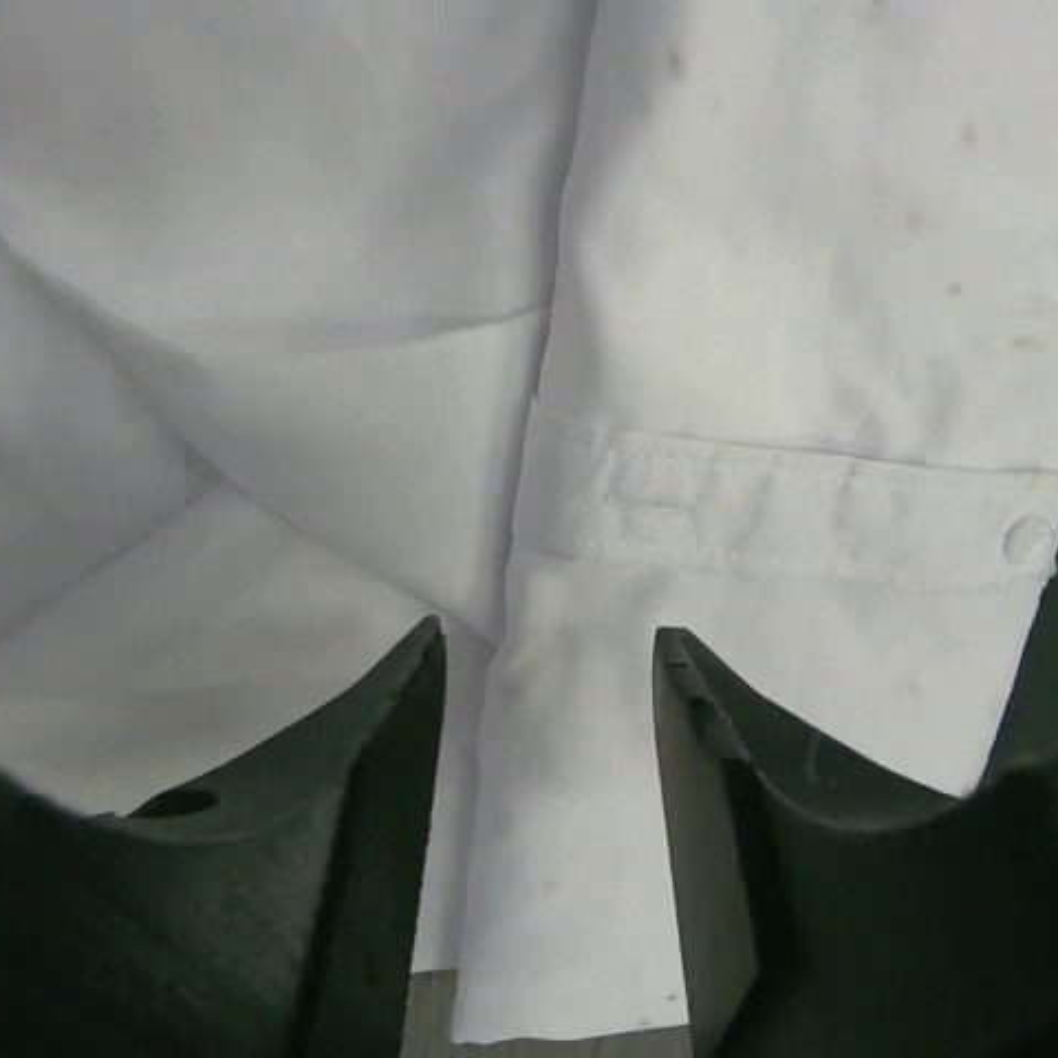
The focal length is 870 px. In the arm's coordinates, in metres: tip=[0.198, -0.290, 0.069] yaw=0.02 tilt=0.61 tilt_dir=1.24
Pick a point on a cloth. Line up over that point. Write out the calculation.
Cloth: at (232, 287)
Where the gripper would land: (527, 587)
Gap right in the image ≈ -0.050 m
Gap up in the image ≈ 0.057 m
Image right, in the arm's axes = (cos(yaw), sin(yaw)) = (cos(0.02), sin(0.02)) = (1.000, 0.020)
Image up, in the arm's axes = (-sin(yaw), cos(yaw)) = (-0.020, 1.000)
Move = gap right × image right + gap up × image up = -0.050 × (1.000, 0.020) + 0.057 × (-0.020, 1.000) = (-0.051, 0.056) m
Goal = tip + move = (0.198, -0.290) + (-0.051, 0.056) = (0.147, -0.234) m
Distance to move = √((-0.051)² + 0.056²) = 0.076 m
Lined up before moving (within 0.02 m)? 0.076 ≥ 0.02, so no
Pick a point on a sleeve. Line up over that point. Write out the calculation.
Sleeve: at (865, 221)
Where the gripper would land: (527, 587)
Gap right in the image ≈ 0.060 m
Gap up in the image ≈ 0.069 m
Image right, in the arm's axes = (cos(yaw), sin(yaw)) = (cos(0.02), sin(0.02)) = (1.000, 0.020)
Image up, in the arm's axes = (-sin(yaw), cos(yaw)) = (-0.020, 1.000)
Move = gap right × image right + gap up × image up = 0.060 × (1.000, 0.020) + 0.069 × (-0.020, 1.000) = (0.059, 0.070) m
Goal = tip + move = (0.198, -0.290) + (0.059, 0.070) = (0.257, -0.220) m
Distance to move = √(0.059² + 0.070²) = 0.092 m
Lined up before moving (within 0.02 m)? 0.092 ≥ 0.02, so no
